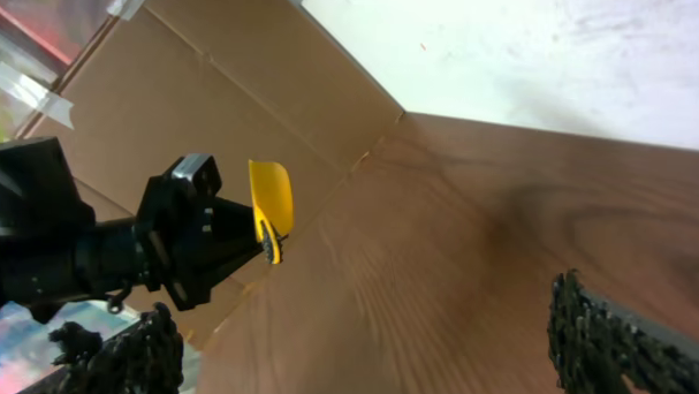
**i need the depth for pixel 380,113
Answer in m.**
0.920 metres.

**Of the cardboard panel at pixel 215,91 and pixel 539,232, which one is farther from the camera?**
The cardboard panel at pixel 215,91.

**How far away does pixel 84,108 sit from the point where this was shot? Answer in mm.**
766 millimetres.

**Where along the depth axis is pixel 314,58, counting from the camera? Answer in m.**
0.850 metres.

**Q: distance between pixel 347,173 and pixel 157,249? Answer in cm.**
69.5 centimetres.

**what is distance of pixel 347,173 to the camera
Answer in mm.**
940 millimetres.

